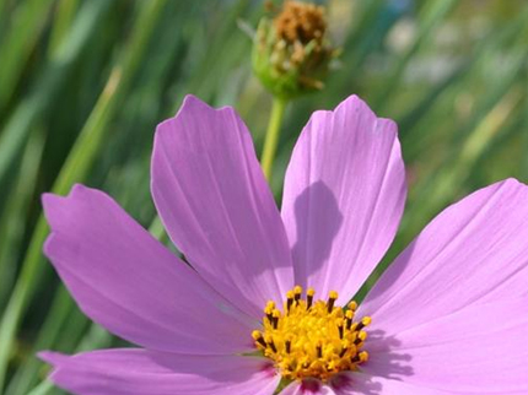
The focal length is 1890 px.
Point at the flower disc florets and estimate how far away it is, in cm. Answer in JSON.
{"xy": [312, 336], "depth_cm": 24.9}
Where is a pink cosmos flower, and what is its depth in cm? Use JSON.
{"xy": [307, 322], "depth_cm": 25.2}
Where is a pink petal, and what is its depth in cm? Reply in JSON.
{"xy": [502, 352], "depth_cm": 23.5}
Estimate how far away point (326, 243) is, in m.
0.25
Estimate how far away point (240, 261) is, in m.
0.25
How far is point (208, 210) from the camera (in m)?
0.24
